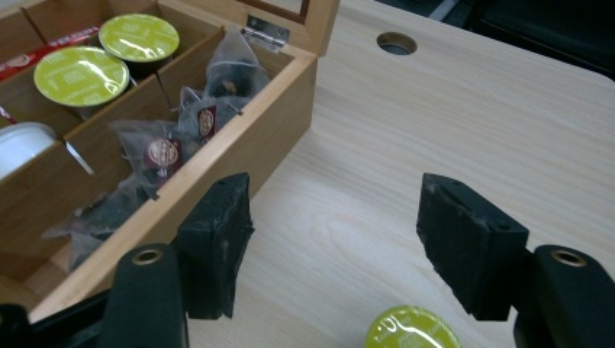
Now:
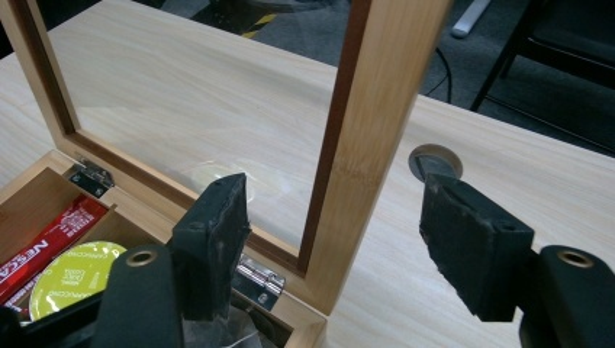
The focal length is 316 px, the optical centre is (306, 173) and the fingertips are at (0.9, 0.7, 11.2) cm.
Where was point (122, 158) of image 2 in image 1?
out of view
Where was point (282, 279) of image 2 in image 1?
[286, 32]
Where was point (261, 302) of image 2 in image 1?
[271, 47]
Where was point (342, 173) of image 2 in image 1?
out of view
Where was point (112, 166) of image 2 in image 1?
out of view
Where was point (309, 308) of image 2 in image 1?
[305, 51]
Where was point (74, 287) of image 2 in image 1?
[132, 32]
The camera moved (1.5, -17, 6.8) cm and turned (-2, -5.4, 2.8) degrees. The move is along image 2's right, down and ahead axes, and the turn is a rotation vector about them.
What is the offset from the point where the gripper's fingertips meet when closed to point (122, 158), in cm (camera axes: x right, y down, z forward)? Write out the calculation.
Match in image 1: out of view, so can't triangulate
Estimated depth ≈ 20.1 cm
Right of the camera = (x − centre x) × depth ÷ focal length = (122 − 306) × 20.1 ÷ 316 = -11.7 cm
Down from the camera = (y − centre y) × depth ÷ focal length = (158 − 173) × 20.1 ÷ 316 = -1.0 cm
From the fingertips = (right, down, depth) − fingertips = (-11.7, -1.0, 20.1) − (0.9, 0.7, 11.2) = (-12.6, -1.7, 8.9) cm
Between the fingers? no
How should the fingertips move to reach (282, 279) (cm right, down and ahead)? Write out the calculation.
Match in image 1: (286, 32)
Lens distortion: small
With the camera's turn undone = (286, 32) rotated by (2, 5.4, -2.8) degrees = (308, 19)
Disparity in y = 19 − 279 = -260 px
Pixels from centre = 19 − 173 = -154 px
Depth = (focal length × move down − pixels from centre × move ahead) ÷ disparity = (316 × (-17) − (-154) × 6.8) ÷ (-260) = (-5372 − (-1047.2)) ÷ (-260) = -4324.8 ÷ (-260) = 16.6 cm
Right of the camera = (x − centre x) × depth ÷ focal length = (282 − 306) × 16.6 ÷ 316 = -1.3 cm
Down from the camera = (y − centre y) × depth ÷ focal length = (279 − 173) × 16.6 ÷ 316 = 5.6 cm
From the fingertips = (right, down, depth) − fingertips = (-1.3, 5.6, 16.6) − (0.9, 0.7, 11.2) = (-2.2, 4.9, 5.4) cm
Between the fingers? no
